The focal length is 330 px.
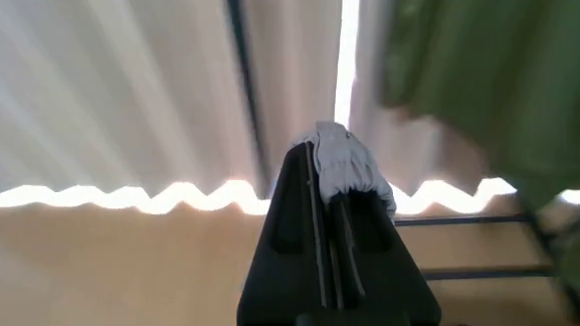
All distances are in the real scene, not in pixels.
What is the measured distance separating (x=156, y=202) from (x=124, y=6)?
0.64 meters

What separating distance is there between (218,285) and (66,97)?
0.60m

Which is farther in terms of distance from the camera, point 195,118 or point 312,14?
point 195,118

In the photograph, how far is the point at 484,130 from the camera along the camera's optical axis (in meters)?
0.59

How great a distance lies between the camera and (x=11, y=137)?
2.904 ft

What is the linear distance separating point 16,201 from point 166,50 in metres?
0.89

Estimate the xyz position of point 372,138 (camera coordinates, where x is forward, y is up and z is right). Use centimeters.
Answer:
(84.0, 6.3, 20.8)

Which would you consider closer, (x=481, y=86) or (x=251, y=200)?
(x=481, y=86)

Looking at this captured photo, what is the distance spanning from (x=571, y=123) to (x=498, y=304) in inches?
22.43

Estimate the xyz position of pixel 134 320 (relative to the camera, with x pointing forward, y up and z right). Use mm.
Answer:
(853, -417, -414)

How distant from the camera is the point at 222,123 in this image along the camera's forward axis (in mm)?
841

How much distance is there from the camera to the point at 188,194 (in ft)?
3.48

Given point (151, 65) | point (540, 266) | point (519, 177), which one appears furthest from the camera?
point (540, 266)

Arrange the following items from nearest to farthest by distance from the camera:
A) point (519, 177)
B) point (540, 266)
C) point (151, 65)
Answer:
point (519, 177), point (151, 65), point (540, 266)

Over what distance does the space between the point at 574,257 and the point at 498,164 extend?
19.1cm

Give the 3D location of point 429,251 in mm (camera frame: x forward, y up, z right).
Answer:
(908, -247, 389)

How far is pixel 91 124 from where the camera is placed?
83.3 cm

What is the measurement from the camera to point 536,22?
432 millimetres

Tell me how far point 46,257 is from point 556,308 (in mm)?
1418

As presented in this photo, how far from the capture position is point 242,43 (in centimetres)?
45.8

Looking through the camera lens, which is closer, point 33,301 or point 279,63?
point 279,63

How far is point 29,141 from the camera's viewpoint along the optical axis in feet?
2.95

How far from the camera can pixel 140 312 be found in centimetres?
86.4
